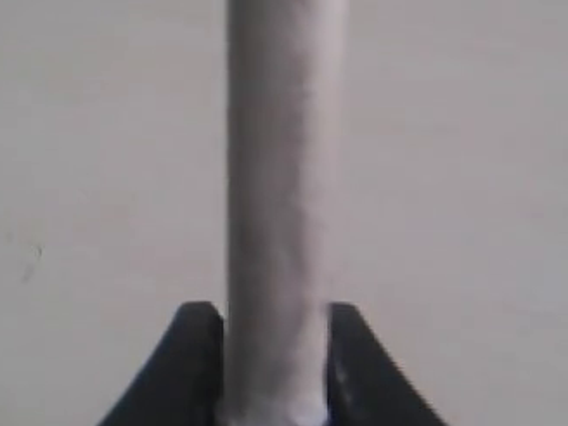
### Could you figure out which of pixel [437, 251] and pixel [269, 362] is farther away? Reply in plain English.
Pixel [437, 251], it's more distant.

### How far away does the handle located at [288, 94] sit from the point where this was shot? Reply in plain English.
Estimated at 75 mm.

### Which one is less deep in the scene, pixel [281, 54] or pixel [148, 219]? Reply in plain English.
Pixel [281, 54], it seems.

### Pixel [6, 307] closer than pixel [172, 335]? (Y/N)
N

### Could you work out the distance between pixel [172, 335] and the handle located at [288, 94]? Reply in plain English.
42 mm

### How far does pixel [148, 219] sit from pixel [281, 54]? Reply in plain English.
Approximately 202 mm.

